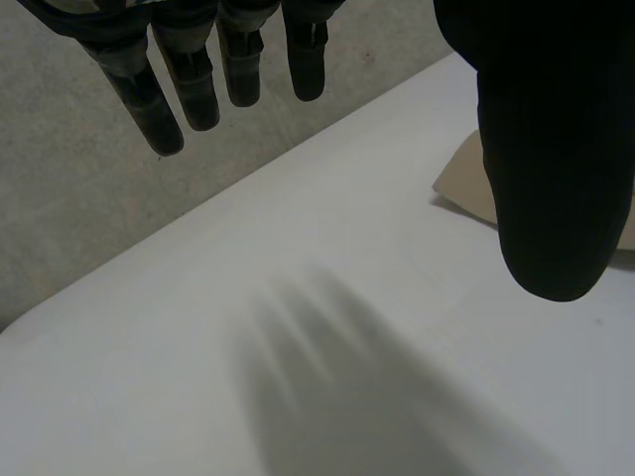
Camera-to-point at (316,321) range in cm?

28.7 cm

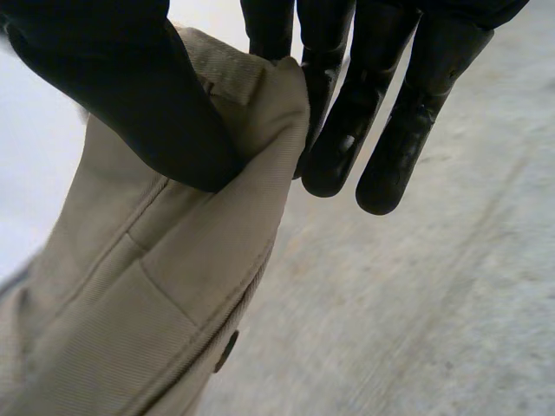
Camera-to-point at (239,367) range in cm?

72.1 cm

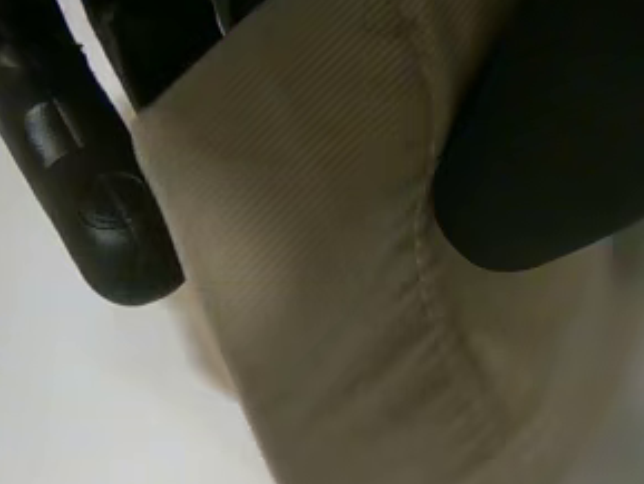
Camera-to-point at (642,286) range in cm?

28.2 cm

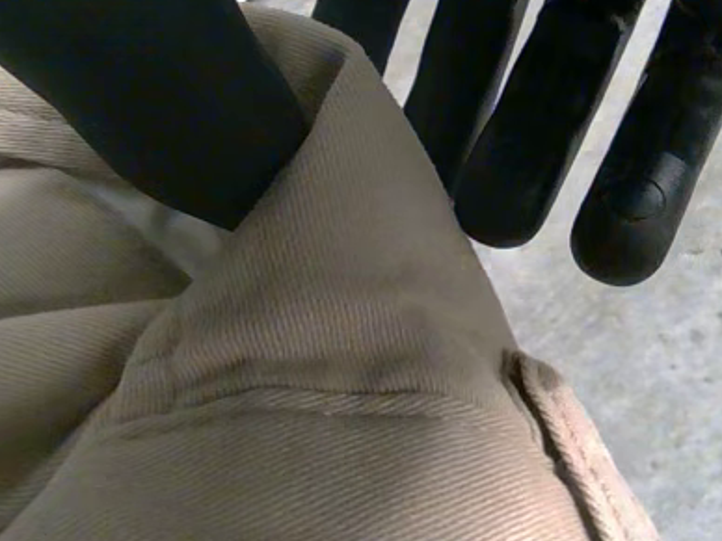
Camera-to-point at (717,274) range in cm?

64.9 cm

